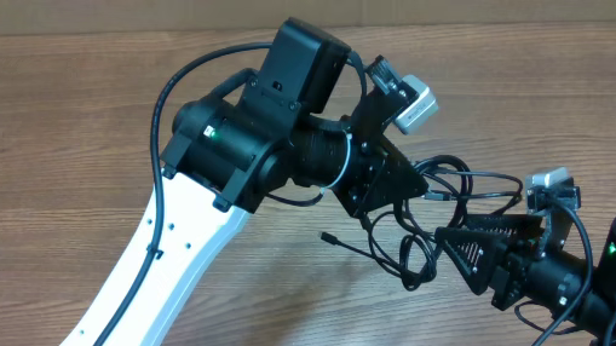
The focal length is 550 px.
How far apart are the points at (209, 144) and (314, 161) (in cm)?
11.4
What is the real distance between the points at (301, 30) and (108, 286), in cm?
23.4
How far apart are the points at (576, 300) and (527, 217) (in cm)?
10.7
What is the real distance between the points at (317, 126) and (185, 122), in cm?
14.0
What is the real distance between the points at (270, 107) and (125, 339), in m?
0.203
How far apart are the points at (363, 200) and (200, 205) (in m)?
0.162
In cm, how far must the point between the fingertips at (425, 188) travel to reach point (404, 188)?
2.4
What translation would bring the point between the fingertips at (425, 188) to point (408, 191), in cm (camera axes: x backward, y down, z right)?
1.5, 0.4, -2.0
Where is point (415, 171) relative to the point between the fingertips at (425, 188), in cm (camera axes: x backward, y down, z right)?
2.8, -1.5, -1.5
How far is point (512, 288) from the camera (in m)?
0.528
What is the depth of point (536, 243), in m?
0.534
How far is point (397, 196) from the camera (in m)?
0.553
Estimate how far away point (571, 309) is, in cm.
50.5
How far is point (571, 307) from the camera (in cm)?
50.4
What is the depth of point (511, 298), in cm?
53.9
